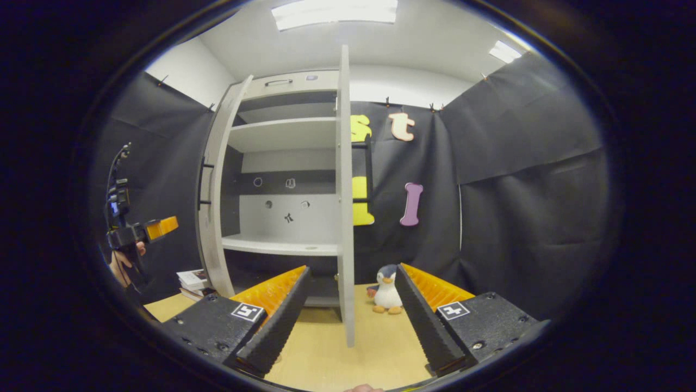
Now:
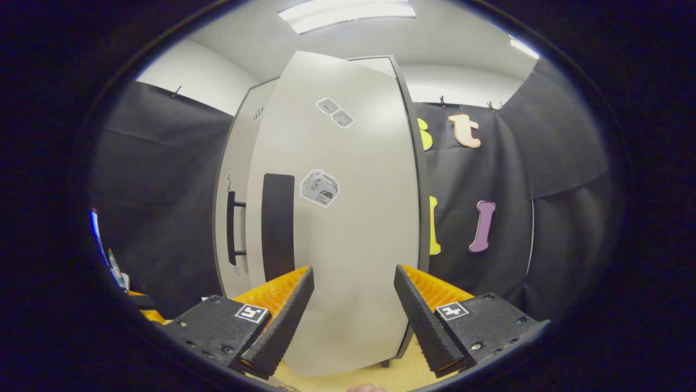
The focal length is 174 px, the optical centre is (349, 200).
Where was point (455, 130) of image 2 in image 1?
[392, 126]
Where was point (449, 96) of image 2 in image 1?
[393, 97]
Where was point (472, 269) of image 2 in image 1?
[405, 241]
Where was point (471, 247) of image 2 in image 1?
[401, 221]
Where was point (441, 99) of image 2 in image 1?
[387, 99]
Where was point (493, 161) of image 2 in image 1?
[424, 152]
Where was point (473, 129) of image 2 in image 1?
[409, 126]
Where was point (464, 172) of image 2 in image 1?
[395, 160]
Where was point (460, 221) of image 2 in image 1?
[391, 199]
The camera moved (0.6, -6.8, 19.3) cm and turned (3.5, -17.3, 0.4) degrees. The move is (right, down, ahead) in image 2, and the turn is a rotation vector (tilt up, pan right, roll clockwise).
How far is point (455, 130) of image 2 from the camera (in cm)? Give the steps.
In image 1: (392, 126)
Lens distortion: too large to triangulate
Estimated depth ≈ 78.7 cm
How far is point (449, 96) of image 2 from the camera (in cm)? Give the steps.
In image 1: (393, 97)
Lens distortion: too large to triangulate
Estimated depth ≈ 84.4 cm
